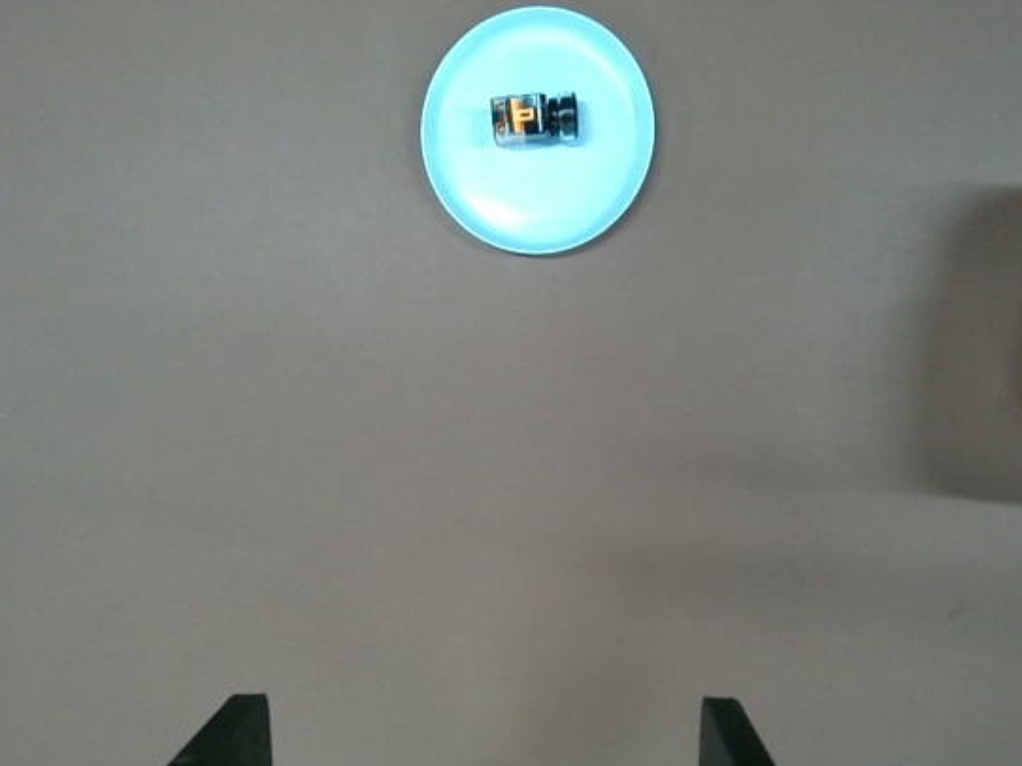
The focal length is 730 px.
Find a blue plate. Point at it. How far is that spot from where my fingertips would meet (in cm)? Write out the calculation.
Where the fingertips would meet: pixel (486, 737), depth ≈ 16.4 cm
Blue plate: pixel (540, 199), depth ≈ 59.7 cm
Forward = object depth - fingertip depth = 59.7 - 16.4 = 43.3 cm
Right of the fingertips ≈ 1.7 cm
Down from the fingertips ≈ -27.7 cm
Straight-line distance = √(forward² + right² + down²) = √(43.3² + 1.7² + (-27.7)²) = 51.4 cm
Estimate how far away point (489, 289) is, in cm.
62.0
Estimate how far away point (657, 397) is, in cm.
62.9
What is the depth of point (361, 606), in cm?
68.2
